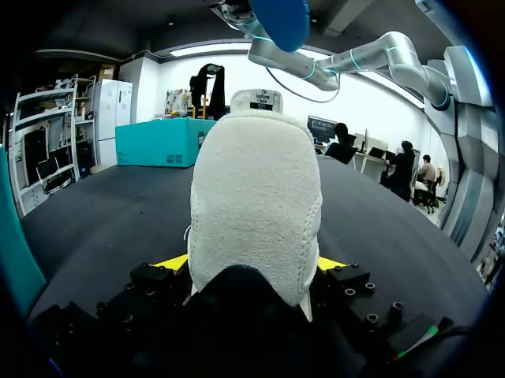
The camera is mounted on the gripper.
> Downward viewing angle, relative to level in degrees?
21 deg
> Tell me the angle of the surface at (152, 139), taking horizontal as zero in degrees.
89 deg
